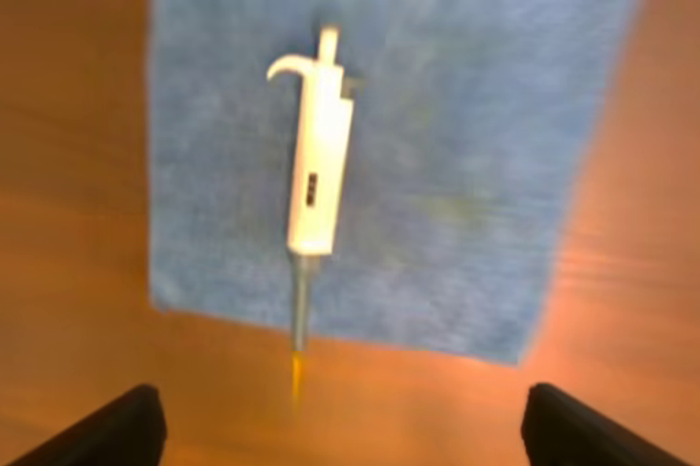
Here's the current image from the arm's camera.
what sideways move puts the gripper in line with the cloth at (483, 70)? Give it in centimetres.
8.2 cm to the right
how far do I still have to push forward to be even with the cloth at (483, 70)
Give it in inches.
9.5 in
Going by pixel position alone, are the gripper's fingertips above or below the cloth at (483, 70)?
below
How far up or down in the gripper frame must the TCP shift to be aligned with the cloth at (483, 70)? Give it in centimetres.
4.9 cm up
